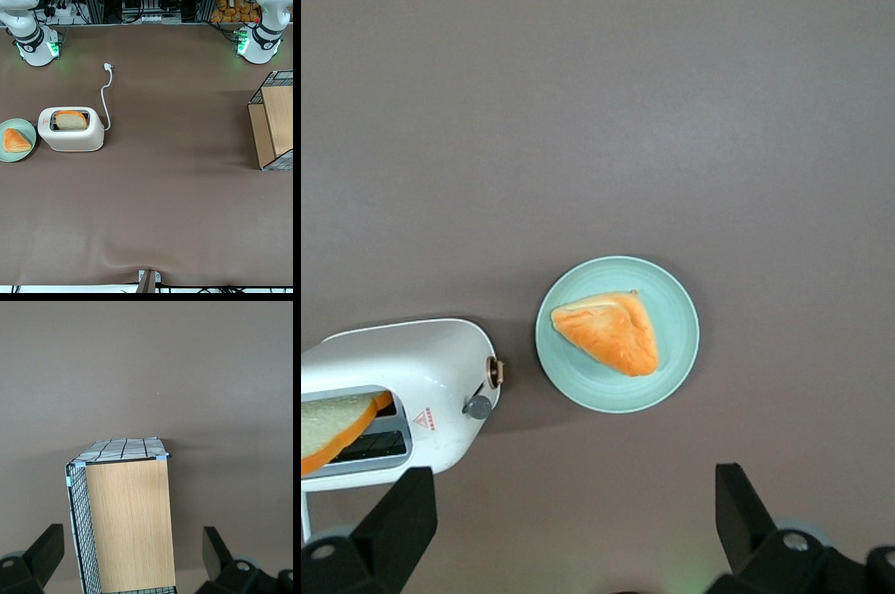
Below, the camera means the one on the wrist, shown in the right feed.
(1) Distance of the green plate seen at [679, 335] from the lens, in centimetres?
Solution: 59.6 centimetres.
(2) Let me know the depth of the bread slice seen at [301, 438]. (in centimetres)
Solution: 41.5 centimetres.
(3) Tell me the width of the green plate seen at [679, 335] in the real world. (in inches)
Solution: 8.0 inches.
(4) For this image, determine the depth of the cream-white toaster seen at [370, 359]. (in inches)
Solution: 18.3 inches.
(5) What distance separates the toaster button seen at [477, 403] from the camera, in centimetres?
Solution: 46.9 centimetres.
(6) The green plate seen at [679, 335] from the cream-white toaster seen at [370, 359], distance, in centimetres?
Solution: 34.6 centimetres.
